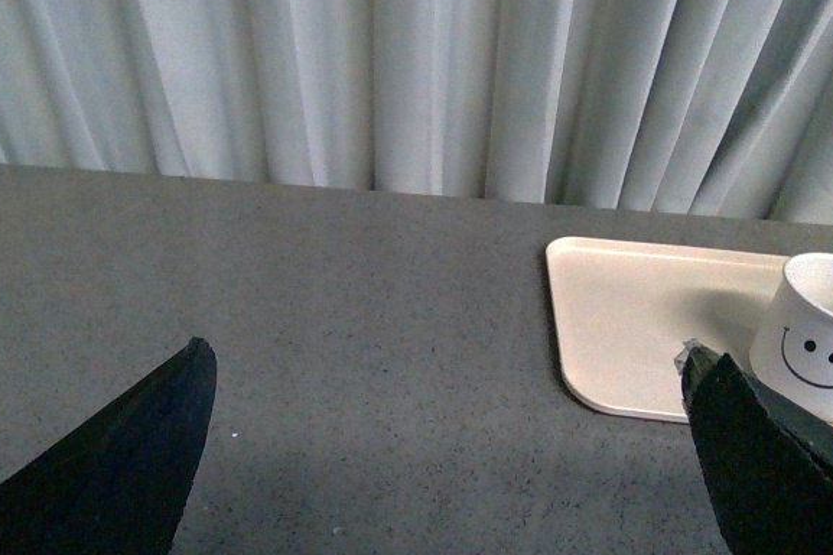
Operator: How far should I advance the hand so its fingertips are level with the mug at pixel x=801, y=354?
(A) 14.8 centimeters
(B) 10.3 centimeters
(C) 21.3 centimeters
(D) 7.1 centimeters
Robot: C
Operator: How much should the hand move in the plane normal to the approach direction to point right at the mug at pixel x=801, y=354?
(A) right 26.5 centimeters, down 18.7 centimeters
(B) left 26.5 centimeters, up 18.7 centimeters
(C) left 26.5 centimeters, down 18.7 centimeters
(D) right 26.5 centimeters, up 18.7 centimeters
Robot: A
